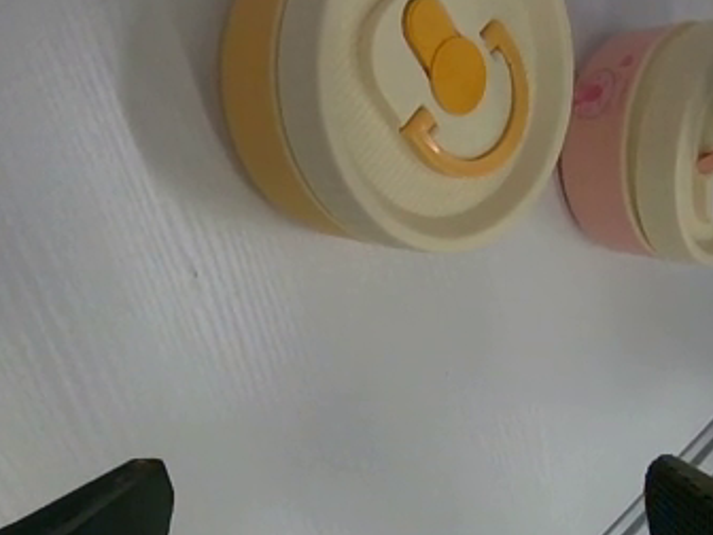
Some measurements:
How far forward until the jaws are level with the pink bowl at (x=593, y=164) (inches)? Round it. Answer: 10 in
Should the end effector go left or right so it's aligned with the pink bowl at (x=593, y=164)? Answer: Right
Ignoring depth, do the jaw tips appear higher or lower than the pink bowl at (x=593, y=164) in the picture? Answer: Lower
